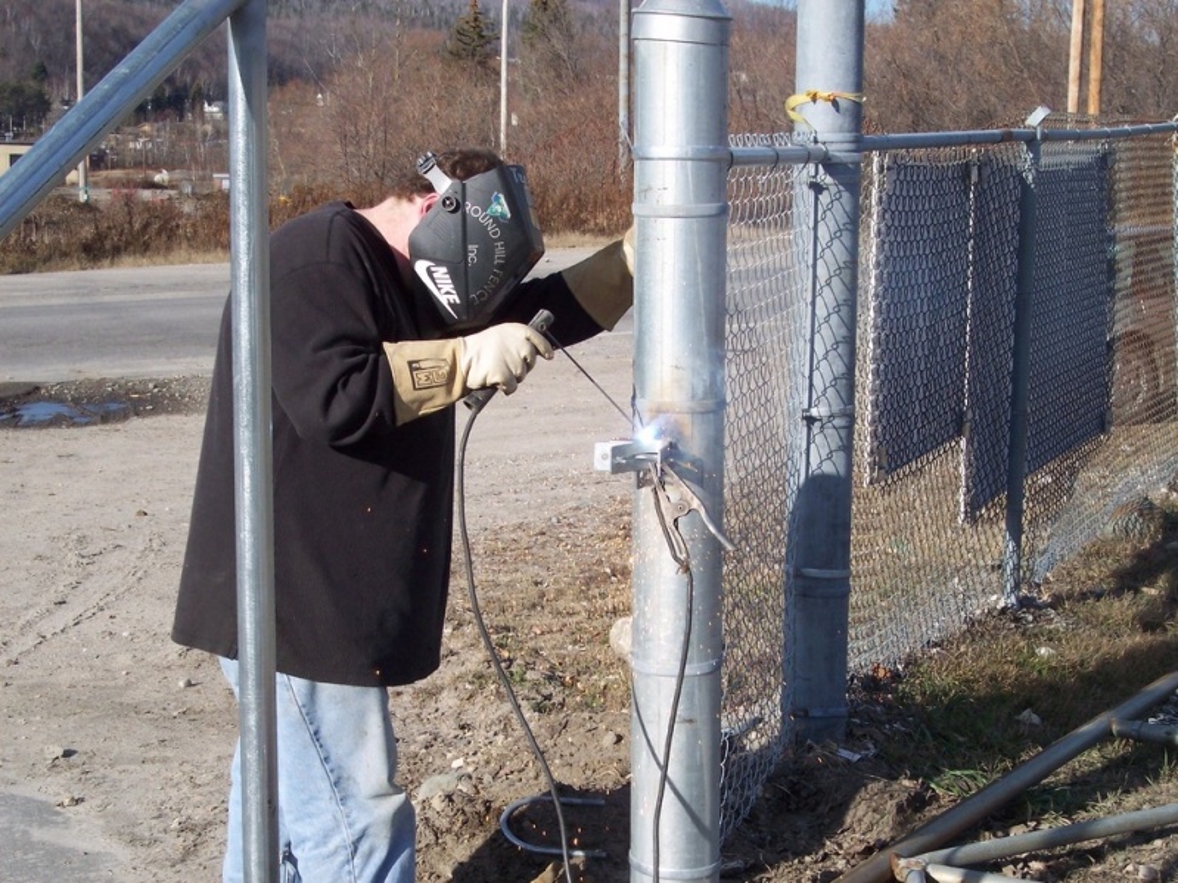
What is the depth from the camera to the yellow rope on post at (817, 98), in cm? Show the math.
Edge pixels: (792, 123), (862, 94)
True size parallel to the image plane: about 20.8 cm
Apparent size = sqrt((862 - 792)^2 + (123 - 94)^2) = 76 px
Focal length: about 1430 px
Distance from the camera = focal length * true size / apparent size = 1430 * 20.8 / 76 = 391.4 cm
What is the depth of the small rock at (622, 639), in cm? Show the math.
Edge pixels: (624, 616), (623, 661)
True size parallel to the image plane: about 16.0 cm
Apparent size = sqrt((624 - 623)^2 + (661 - 616)^2) = 45 px
Distance from the camera = focal length * true size / apparent size = 1430 * 16.0 / 45 = 508.4 cm
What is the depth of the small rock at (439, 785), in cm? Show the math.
Edge pixels: (417, 791), (470, 777)
True size parallel to the image plane: about 15.7 cm
Apparent size = sqrt((470 - 417)^2 + (791 - 777)^2) = 55 px
Distance from the camera = focal length * true size / apparent size = 1430 * 15.7 / 55 = 408.2 cm
